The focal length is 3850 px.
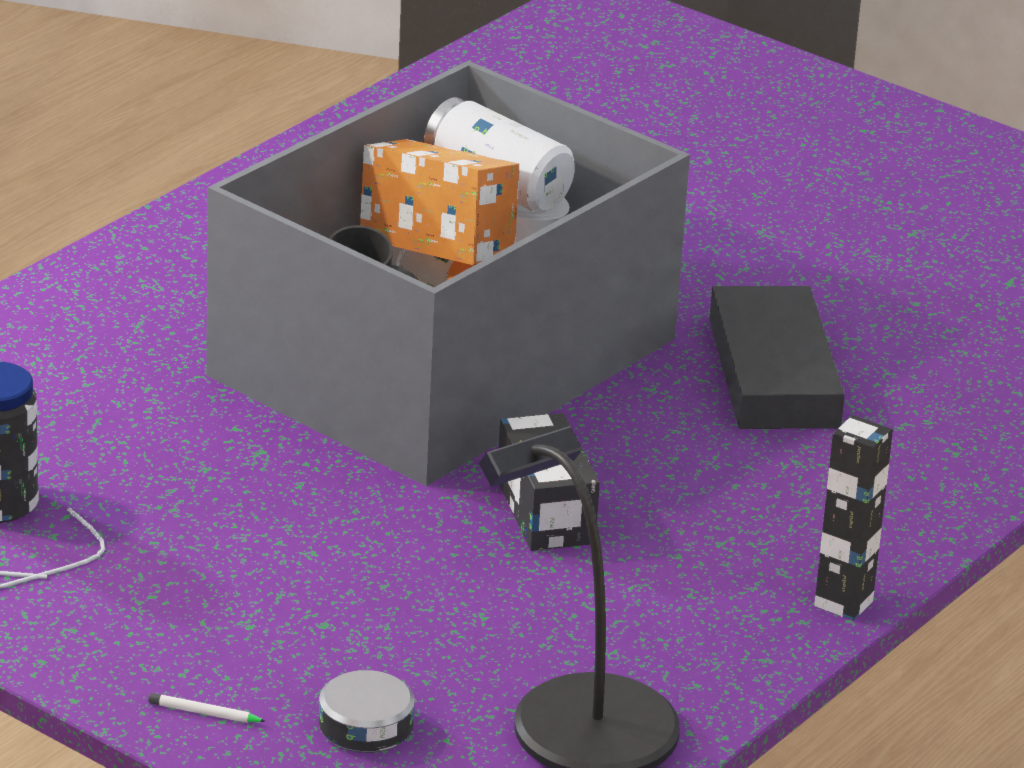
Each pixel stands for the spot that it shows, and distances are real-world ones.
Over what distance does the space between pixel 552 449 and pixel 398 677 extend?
0.283 metres

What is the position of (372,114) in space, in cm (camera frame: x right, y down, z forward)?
(-14.5, -28.0, 399.8)

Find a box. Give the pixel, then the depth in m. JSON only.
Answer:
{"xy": [547, 491], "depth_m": 3.676}

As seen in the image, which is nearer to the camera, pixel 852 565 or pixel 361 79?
pixel 852 565

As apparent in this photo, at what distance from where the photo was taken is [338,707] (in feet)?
11.214

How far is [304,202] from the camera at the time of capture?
396.3 centimetres

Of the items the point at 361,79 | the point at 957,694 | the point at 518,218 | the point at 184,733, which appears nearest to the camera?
the point at 184,733

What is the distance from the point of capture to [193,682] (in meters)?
3.499

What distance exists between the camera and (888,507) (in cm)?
380.5

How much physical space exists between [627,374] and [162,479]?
0.521m

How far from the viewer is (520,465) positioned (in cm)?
340.9

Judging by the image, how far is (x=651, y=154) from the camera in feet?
13.043

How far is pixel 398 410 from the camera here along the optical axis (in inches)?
148.87

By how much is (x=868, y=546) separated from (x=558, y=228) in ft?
1.536

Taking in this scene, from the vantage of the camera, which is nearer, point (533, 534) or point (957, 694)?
point (533, 534)

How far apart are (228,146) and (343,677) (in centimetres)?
287.2

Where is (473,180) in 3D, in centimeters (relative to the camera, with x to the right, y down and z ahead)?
(-3.9, -20.6, 389.5)

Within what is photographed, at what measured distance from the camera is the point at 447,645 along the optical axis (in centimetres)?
356.8
